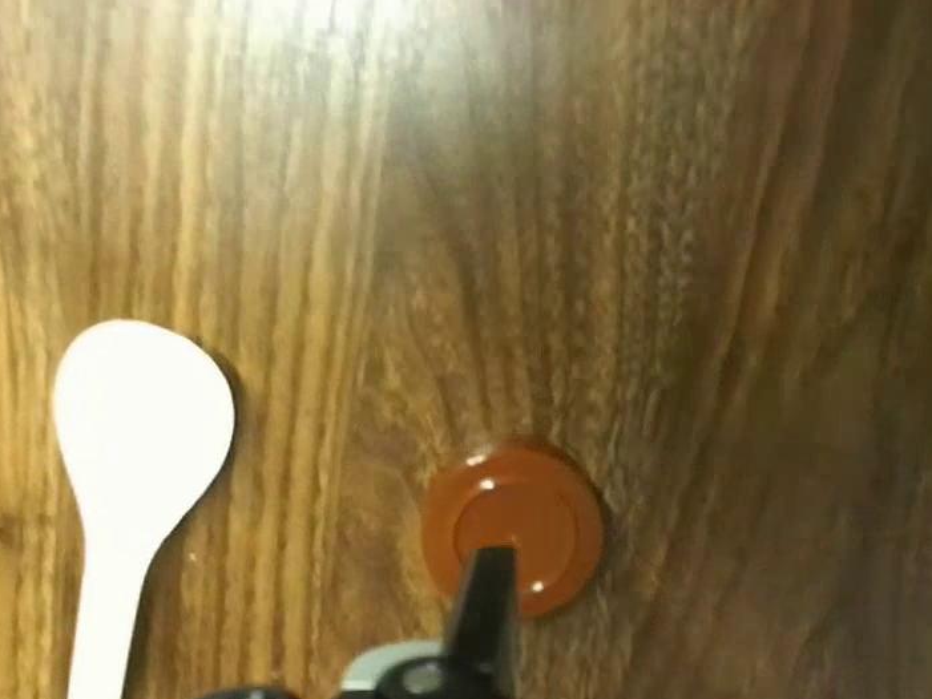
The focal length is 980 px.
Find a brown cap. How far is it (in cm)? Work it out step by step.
Position in the image: (512, 499)
Opposite edges: (426, 501), (601, 547)
Size in pixels = √((601 - 426)² + (547 - 501)²) = 181 px
Real size ≈ 4.4 cm
Distance from the camera = focal length × real size / size in pixels = 980 × 4.4 / 181 = 23.8 cm
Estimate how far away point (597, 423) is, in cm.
24.1
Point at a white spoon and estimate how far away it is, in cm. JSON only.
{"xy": [140, 383], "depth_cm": 21.6}
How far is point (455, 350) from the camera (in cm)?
23.1
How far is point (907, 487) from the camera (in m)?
0.258
